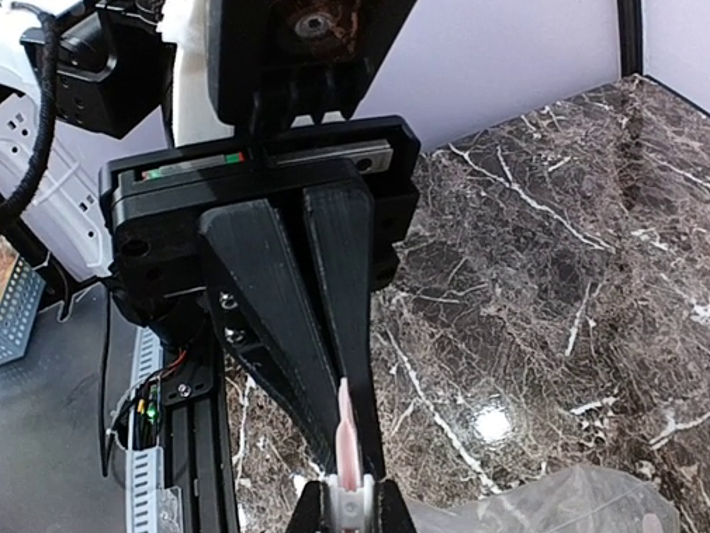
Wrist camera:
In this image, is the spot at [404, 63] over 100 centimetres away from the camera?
No.

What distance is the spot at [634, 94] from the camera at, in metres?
0.600 metres.

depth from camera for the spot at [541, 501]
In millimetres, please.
314 millimetres.

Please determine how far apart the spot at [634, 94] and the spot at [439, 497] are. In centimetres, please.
61.1 centimetres.

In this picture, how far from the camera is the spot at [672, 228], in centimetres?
43.2 centimetres.

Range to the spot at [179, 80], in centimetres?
11.5 centimetres.

